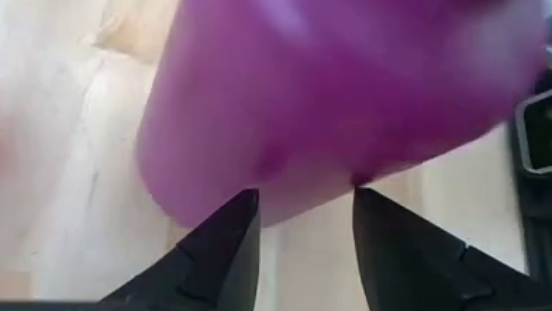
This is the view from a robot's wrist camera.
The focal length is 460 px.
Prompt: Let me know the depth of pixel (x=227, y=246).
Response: 7.4 cm

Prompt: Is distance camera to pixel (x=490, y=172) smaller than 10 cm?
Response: no

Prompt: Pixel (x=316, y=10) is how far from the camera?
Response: 6.8 cm

